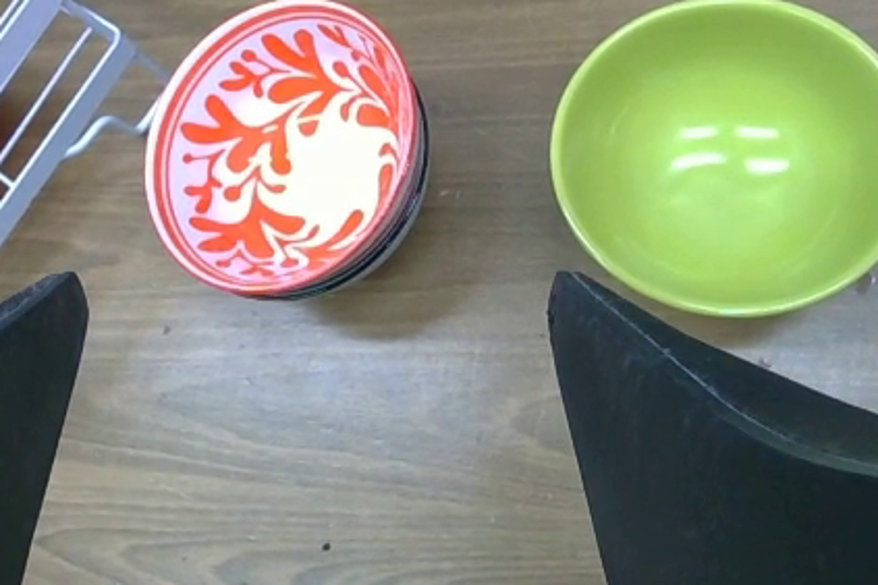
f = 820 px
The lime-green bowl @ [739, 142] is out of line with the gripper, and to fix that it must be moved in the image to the left.
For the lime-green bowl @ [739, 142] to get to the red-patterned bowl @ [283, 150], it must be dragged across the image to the left.
